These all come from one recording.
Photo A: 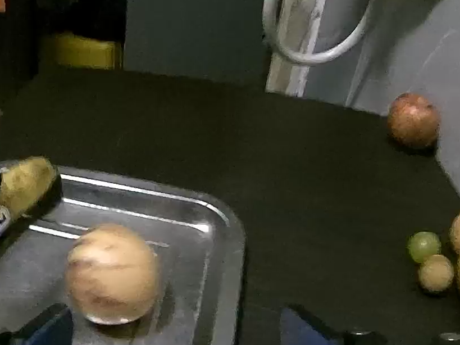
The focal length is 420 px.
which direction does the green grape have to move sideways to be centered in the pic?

left

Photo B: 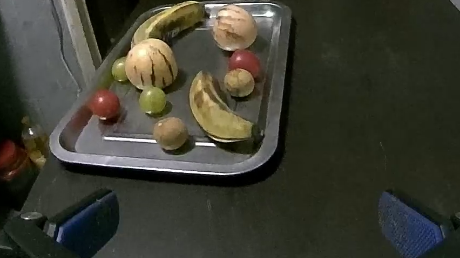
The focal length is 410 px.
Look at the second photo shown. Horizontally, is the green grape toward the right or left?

left

